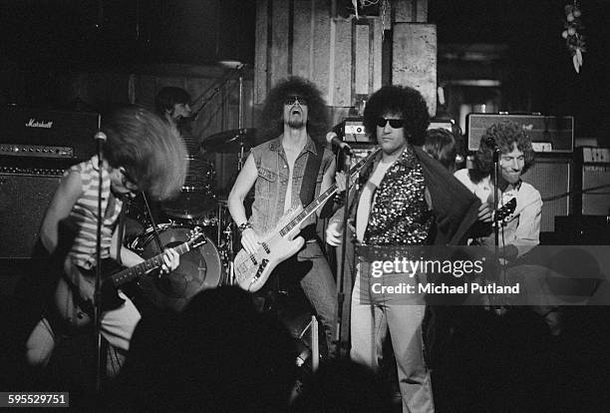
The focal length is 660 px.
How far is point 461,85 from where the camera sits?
10141 millimetres

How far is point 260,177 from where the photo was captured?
5.00 m

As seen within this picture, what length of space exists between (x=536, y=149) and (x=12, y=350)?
15.1ft

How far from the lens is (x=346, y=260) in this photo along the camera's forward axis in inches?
166

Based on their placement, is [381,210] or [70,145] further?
[70,145]

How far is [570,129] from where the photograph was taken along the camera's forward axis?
607 cm

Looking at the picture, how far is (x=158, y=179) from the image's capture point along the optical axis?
14.5 feet

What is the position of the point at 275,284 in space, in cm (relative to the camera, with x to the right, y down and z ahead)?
(-24, 63, 525)

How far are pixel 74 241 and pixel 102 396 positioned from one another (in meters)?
0.95

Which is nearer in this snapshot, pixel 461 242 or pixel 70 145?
pixel 461 242

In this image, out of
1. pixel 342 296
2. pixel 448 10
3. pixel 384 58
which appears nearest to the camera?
pixel 342 296

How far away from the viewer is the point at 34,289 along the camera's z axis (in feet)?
13.3

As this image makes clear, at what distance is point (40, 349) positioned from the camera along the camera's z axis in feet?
12.7

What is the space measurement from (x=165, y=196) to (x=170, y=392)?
1.98m

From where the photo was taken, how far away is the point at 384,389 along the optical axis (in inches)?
157

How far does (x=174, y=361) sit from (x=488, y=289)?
91.6 inches

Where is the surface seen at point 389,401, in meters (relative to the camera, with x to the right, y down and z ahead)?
(0.52, 1.21, 4.06)

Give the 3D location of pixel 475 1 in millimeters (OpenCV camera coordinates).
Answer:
(2180, -2613, 8359)

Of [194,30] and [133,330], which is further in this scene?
[194,30]

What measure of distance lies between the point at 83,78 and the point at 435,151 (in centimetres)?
470

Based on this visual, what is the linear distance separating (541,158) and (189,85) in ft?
13.9

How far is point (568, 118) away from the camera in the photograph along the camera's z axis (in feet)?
20.0

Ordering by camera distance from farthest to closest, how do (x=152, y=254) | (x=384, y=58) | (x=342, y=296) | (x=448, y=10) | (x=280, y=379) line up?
(x=448, y=10), (x=384, y=58), (x=152, y=254), (x=280, y=379), (x=342, y=296)
